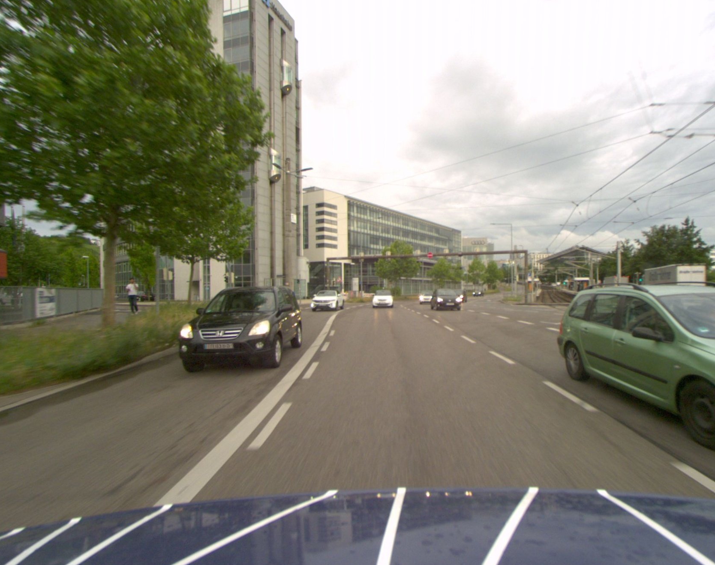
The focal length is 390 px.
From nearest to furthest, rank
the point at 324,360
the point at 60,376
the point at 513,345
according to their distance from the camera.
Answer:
the point at 60,376 < the point at 324,360 < the point at 513,345

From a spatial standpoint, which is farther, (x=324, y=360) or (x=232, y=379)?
(x=324, y=360)

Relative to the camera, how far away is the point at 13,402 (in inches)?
265

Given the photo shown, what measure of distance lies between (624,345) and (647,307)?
978 mm

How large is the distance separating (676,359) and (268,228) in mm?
54231

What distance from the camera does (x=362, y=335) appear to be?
13.8 m

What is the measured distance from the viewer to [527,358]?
8.70 meters

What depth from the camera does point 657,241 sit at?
210ft

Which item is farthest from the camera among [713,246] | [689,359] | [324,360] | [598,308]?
[713,246]

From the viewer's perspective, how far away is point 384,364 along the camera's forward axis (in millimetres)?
8592

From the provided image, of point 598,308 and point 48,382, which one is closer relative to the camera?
point 598,308

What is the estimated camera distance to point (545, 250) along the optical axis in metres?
49.6

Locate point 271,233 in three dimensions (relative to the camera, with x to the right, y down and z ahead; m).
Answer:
(-11.36, -6.66, 55.94)

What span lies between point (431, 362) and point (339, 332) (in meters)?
6.27

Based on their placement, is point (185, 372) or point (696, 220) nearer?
point (185, 372)

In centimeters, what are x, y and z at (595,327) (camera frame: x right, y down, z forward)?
(375, 70, 570)

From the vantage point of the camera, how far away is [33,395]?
7.02 meters

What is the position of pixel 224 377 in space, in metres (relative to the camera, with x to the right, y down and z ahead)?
(-2.53, 1.86, 7.94)

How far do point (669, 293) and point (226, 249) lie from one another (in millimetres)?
40523

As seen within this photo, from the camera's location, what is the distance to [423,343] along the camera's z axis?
11.8m

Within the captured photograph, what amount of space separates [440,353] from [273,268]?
163 feet

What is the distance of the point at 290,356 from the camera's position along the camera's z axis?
10.1m

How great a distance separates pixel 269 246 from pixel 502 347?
48.1 meters
